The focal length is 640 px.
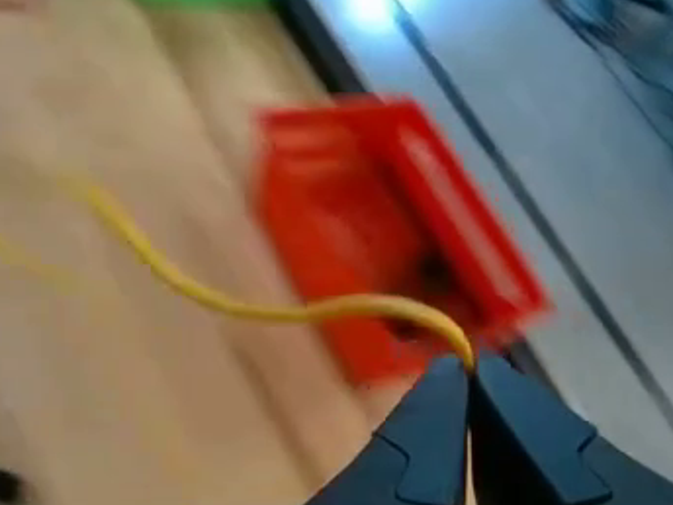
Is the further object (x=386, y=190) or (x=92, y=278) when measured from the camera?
(x=386, y=190)

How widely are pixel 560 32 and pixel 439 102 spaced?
1035mm

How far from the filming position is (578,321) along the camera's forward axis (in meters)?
1.73

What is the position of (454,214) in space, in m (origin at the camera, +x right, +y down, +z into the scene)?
(0.070, -0.022, 0.366)

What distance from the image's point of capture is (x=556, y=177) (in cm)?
206.7

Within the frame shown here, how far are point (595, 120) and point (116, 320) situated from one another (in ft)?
7.99

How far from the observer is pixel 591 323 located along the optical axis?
5.733 ft

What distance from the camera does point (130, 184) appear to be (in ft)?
1.10

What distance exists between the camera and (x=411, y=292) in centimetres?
35.5

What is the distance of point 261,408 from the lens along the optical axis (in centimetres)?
29.7

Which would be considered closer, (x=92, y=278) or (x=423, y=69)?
(x=92, y=278)

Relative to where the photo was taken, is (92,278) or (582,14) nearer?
(92,278)

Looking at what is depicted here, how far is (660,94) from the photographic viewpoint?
2808mm

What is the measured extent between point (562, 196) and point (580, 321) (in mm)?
483

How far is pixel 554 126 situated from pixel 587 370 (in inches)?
38.98

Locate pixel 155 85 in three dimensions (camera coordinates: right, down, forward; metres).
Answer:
(-0.101, -0.095, 0.377)

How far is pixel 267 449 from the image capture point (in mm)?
288
